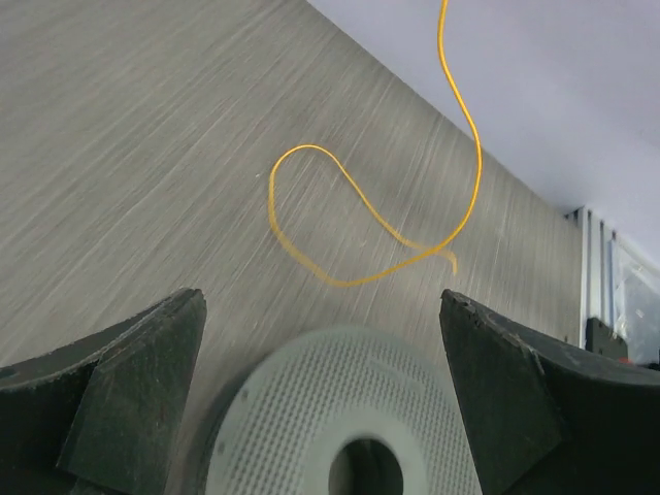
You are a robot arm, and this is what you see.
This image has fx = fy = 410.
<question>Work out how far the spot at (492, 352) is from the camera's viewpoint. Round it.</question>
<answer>0.10 m</answer>
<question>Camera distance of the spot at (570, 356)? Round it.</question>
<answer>0.08 m</answer>
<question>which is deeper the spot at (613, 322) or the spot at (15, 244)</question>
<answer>The spot at (613, 322)</answer>
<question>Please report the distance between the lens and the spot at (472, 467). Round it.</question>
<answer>0.28 m</answer>
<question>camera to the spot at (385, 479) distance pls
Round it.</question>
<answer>0.27 m</answer>
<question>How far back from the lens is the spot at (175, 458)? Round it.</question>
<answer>0.26 m</answer>
